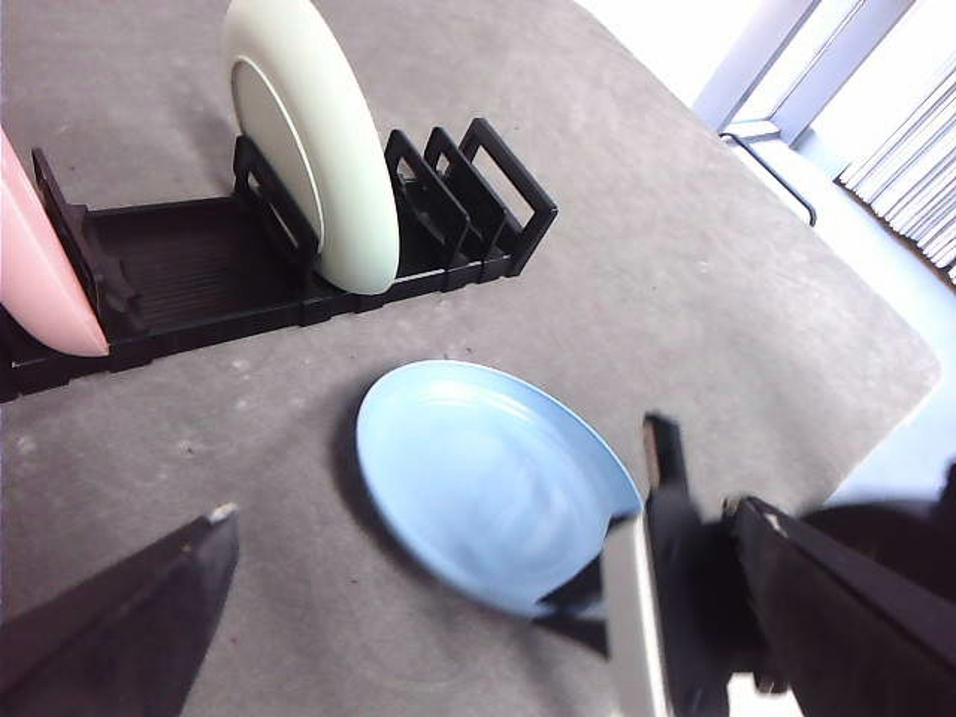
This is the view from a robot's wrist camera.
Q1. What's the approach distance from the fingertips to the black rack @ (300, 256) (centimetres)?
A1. 34.0 centimetres

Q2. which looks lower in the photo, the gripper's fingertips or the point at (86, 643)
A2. The point at (86, 643)

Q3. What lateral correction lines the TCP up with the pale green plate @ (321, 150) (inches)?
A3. Left 3.4 inches

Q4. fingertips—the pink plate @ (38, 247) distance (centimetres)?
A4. 24.9 centimetres

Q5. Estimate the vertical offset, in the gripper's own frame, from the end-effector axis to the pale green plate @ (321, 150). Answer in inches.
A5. Up 1.9 inches

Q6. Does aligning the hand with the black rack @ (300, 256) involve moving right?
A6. No

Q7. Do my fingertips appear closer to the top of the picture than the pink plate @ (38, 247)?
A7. No

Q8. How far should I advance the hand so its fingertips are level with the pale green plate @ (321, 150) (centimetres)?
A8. 26.2 centimetres

